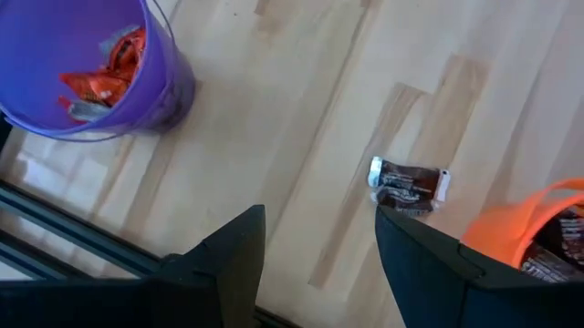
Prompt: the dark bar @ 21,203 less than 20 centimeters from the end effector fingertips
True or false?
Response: False.

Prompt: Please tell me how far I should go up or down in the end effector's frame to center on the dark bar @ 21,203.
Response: Down: 9.9 centimeters.

